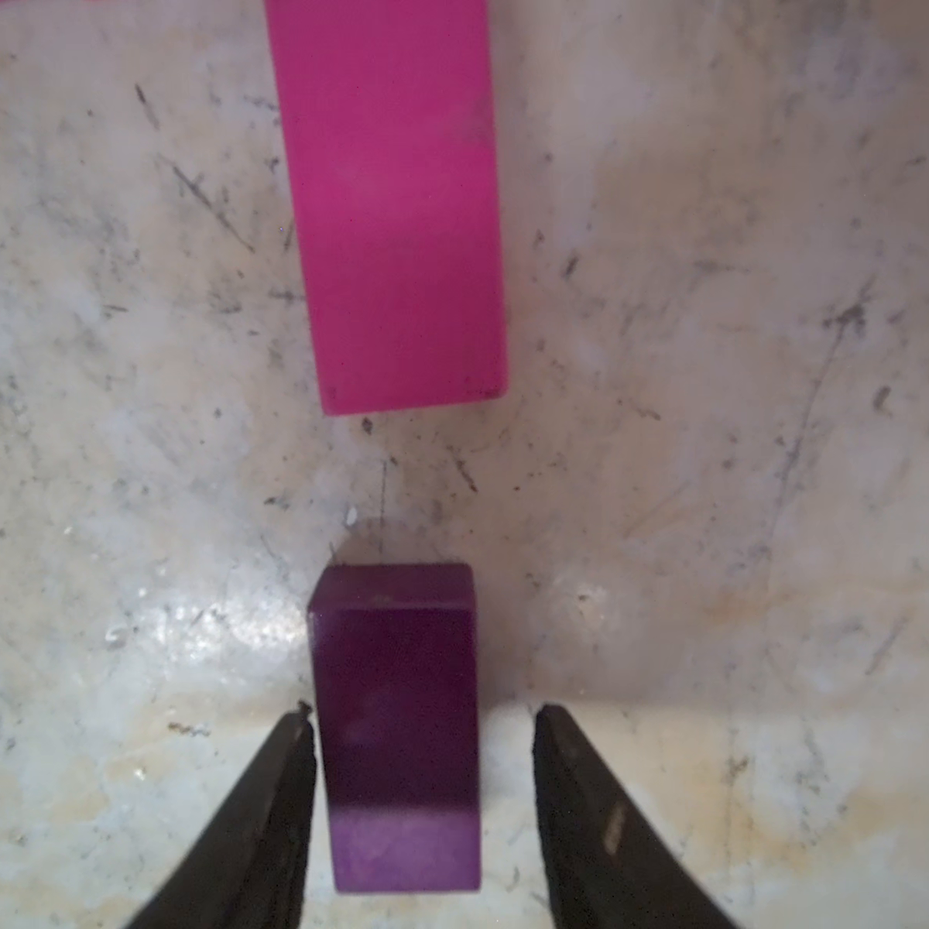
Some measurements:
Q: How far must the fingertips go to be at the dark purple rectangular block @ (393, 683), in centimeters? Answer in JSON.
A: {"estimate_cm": 1.7}
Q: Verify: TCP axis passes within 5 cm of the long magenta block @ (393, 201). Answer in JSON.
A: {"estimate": false}
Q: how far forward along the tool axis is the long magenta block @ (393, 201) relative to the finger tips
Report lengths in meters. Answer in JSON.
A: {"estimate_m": 0.020}
